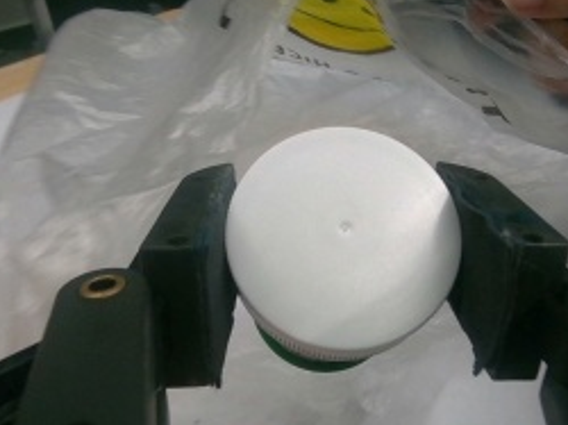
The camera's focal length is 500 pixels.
<question>What's the round white cap's width?</question>
<answer>approx. 1.8in</answer>
<question>how far away is the round white cap from the camera in this shot</question>
<answer>approx. 3.7in</answer>
